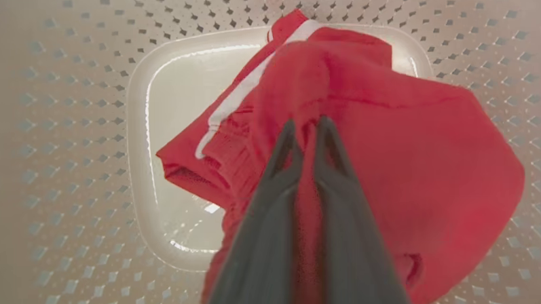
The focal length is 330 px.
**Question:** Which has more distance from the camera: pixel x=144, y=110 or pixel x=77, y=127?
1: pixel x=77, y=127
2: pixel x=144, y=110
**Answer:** 2: pixel x=144, y=110

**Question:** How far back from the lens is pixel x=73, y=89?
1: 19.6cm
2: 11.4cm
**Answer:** 1: 19.6cm

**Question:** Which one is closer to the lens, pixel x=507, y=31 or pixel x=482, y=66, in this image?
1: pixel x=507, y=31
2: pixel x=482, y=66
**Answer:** 1: pixel x=507, y=31

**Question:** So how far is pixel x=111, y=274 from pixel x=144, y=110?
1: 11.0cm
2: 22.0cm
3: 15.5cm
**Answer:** 1: 11.0cm

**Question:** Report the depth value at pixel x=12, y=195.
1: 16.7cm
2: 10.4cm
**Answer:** 1: 16.7cm

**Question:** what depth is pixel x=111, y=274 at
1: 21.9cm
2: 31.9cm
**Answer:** 1: 21.9cm

